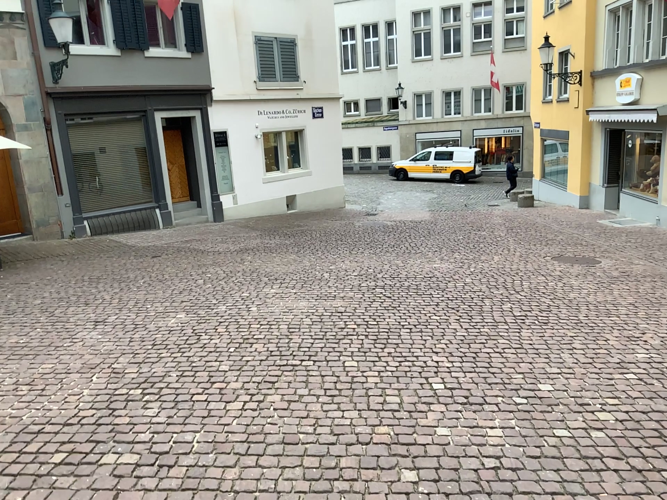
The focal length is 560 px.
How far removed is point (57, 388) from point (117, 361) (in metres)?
0.59

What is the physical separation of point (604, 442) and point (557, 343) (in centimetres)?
186

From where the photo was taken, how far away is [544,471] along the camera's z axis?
2768mm

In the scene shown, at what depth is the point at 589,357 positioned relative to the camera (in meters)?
4.47

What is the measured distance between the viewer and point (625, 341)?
4848mm

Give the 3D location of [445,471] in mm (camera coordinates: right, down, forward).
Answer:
(586, 1101, 2762)

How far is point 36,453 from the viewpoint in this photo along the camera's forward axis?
9.51 ft

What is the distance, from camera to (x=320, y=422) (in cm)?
330

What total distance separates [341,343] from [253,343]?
772mm

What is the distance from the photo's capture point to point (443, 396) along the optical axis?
368 cm

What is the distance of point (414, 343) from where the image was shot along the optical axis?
4.88 meters

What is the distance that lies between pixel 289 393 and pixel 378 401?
0.60m

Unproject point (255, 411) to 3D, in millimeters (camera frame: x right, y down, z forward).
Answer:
(-449, 999, 3439)

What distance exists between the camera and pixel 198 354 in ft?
14.9

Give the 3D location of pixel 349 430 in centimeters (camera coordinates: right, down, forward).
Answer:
(12, 104, 320)

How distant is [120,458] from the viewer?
2873 mm
